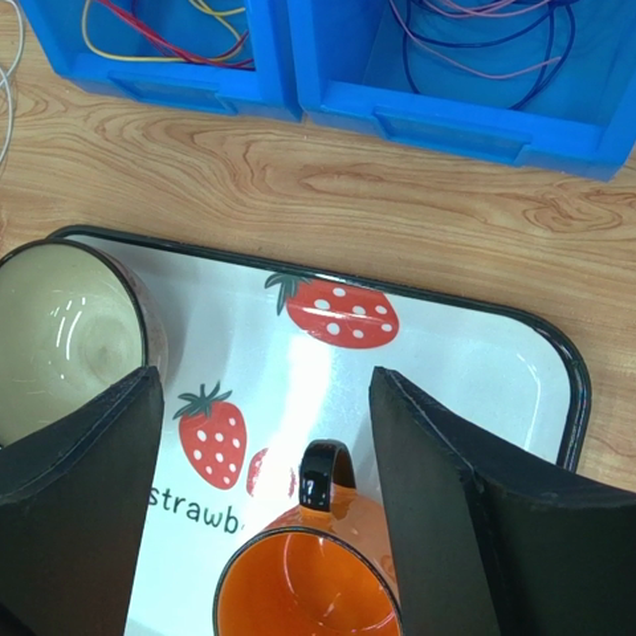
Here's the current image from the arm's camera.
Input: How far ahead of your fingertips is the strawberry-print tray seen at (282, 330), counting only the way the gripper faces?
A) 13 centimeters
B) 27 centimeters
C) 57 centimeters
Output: A
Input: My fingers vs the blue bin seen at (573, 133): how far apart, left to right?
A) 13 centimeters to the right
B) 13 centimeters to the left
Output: A
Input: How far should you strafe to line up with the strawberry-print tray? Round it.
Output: 1 centimeter to the right
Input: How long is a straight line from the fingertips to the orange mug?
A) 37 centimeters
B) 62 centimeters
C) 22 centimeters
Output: C
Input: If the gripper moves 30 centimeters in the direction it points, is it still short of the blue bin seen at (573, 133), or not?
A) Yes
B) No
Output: B
